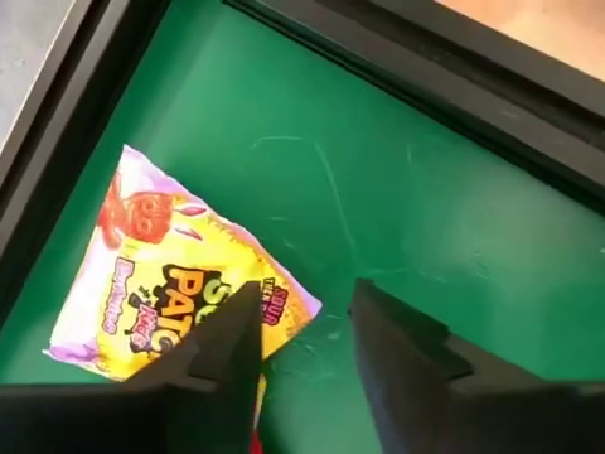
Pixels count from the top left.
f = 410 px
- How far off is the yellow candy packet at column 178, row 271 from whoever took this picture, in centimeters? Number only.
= 12.0
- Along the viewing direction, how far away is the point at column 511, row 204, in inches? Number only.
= 4.5
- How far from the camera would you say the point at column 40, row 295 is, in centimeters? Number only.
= 15.0
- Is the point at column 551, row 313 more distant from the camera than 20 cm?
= No.
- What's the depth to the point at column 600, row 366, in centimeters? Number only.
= 10.9
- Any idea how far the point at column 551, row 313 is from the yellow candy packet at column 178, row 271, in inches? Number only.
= 4.1
